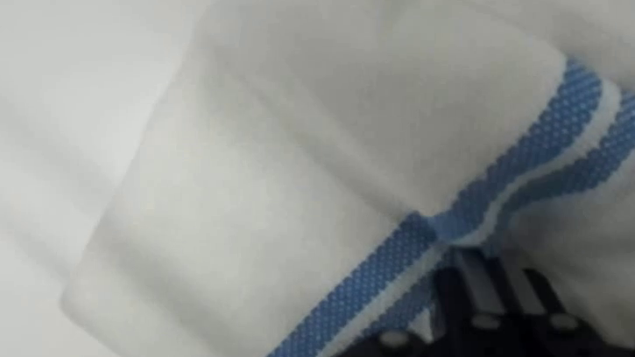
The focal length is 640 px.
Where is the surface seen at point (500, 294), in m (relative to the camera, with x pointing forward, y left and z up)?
(0.142, -0.042, -0.026)

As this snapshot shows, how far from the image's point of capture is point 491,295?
5.58 inches

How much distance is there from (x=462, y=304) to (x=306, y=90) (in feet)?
0.208

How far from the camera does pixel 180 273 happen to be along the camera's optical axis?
0.181m

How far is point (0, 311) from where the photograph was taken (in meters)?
0.225

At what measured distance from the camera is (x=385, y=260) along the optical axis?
0.167 meters

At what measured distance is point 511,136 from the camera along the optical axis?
147 millimetres

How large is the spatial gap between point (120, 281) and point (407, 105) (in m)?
0.098

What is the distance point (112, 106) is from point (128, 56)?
1.6cm

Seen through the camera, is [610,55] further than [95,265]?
No

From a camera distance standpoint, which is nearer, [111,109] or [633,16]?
[633,16]

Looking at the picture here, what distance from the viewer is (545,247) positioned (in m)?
0.159

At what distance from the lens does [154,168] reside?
17.8cm

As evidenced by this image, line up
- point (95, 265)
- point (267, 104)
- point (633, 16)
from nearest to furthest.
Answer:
point (633, 16) → point (267, 104) → point (95, 265)

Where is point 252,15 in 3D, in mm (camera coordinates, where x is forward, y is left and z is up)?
(160, 15, 39)

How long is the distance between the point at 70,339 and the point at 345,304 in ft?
0.354

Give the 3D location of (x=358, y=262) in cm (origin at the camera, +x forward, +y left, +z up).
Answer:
(16.8, -1.1, -2.2)

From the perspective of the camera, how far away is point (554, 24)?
14.6 cm

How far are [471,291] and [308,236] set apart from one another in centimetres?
4.7

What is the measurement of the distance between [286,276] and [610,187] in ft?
0.279

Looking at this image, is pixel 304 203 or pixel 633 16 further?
pixel 304 203

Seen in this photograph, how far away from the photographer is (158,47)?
0.172 metres

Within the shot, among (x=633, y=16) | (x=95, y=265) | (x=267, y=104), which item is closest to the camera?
(x=633, y=16)
